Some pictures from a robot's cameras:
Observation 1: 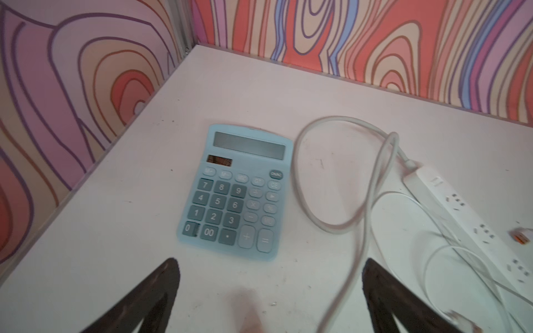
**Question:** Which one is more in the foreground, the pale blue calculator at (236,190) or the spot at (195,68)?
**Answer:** pale blue calculator at (236,190)

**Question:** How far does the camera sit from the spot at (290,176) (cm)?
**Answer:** 27.2

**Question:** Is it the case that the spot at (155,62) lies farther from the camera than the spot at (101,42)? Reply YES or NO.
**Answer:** YES

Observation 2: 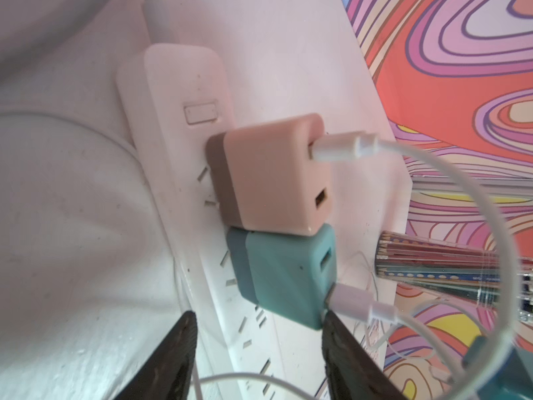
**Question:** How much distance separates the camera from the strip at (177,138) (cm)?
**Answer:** 8.9

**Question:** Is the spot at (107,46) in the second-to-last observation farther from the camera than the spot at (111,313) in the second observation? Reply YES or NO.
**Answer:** YES

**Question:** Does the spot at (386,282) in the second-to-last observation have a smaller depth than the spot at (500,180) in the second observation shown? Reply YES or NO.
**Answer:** YES

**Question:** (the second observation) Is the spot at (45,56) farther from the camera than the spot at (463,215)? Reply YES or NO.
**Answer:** NO

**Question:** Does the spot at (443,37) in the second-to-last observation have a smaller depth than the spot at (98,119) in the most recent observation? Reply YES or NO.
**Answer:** NO

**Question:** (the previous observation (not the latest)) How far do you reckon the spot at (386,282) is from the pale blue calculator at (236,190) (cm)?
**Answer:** 17.8

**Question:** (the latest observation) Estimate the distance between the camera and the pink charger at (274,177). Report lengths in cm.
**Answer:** 8.2

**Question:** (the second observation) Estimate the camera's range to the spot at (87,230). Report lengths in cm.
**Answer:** 8.9

